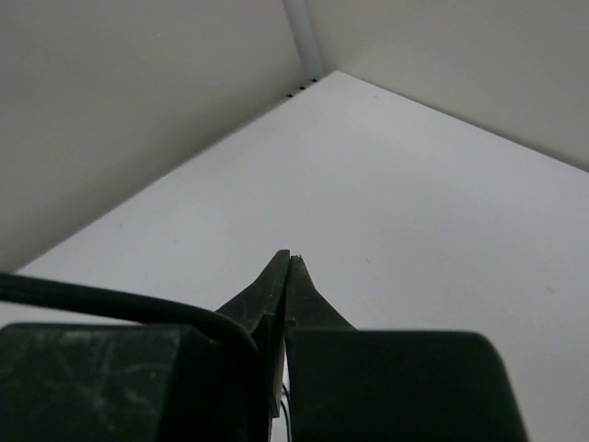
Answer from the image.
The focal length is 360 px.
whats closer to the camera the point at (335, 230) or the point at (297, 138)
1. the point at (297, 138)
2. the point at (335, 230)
2
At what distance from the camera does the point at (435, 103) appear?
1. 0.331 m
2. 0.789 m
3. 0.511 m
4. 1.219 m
3
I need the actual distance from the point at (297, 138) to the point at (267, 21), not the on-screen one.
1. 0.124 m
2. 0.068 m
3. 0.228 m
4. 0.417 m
3
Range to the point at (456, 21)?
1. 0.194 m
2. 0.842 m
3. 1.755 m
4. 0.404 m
4
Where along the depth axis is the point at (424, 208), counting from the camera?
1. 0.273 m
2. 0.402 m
2
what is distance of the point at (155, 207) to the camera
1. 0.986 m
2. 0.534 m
2
